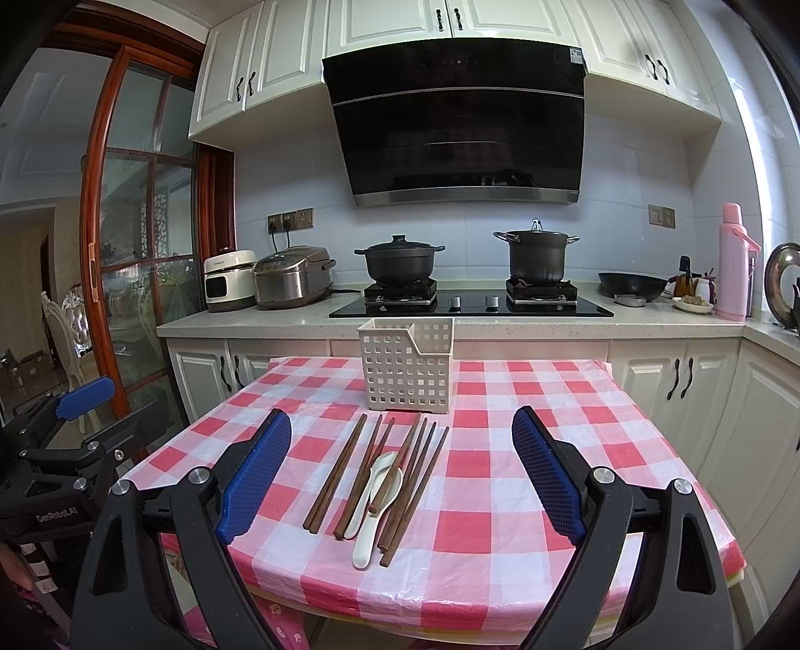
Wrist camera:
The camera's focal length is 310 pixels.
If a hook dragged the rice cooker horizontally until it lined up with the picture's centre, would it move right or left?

right

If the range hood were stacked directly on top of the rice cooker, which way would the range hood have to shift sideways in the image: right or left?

left

